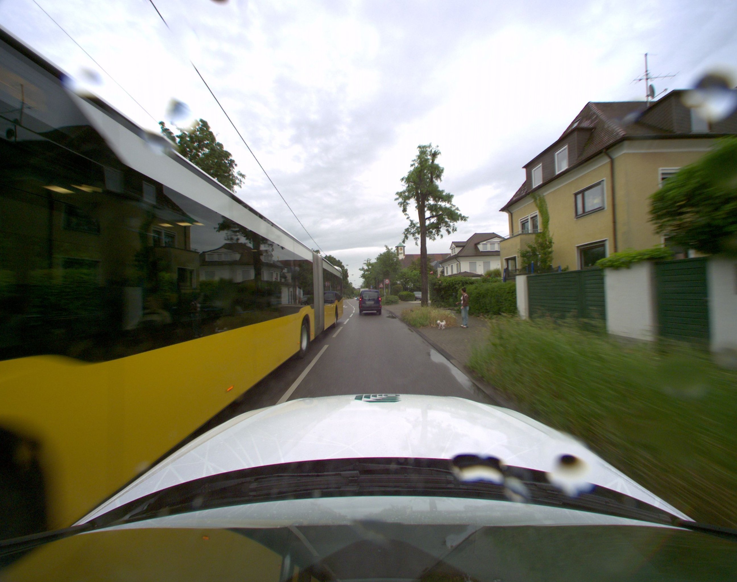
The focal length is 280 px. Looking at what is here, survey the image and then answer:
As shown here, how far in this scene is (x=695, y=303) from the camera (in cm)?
491

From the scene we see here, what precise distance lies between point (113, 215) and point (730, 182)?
8.08 metres

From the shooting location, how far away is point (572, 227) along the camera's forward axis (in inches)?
636

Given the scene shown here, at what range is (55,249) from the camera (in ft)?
9.31

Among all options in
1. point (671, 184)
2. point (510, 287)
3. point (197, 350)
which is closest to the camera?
point (197, 350)

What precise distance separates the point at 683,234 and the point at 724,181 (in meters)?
1.01

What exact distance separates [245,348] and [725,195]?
6.63 m

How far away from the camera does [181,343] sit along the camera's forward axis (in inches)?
94.0

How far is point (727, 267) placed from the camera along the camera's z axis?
438 centimetres

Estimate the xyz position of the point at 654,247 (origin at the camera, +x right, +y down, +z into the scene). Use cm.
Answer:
(583, -86, 572)

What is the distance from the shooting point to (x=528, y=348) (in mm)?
3843

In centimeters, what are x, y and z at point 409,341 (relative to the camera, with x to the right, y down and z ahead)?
(112, 160, 865)

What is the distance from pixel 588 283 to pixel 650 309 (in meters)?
1.74

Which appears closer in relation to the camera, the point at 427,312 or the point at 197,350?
the point at 197,350

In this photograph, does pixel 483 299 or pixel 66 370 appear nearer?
pixel 66 370

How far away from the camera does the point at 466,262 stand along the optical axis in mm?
38674

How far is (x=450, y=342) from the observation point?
26.4 feet

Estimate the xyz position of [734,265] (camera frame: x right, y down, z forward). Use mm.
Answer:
(5559, -364, 4250)

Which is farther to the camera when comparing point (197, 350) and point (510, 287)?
point (510, 287)

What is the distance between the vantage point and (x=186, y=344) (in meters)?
2.44

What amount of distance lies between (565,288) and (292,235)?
25.8 feet

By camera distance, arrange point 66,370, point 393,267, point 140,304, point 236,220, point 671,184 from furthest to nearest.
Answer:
1. point 393,267
2. point 671,184
3. point 236,220
4. point 140,304
5. point 66,370

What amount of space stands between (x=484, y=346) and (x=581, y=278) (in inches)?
184
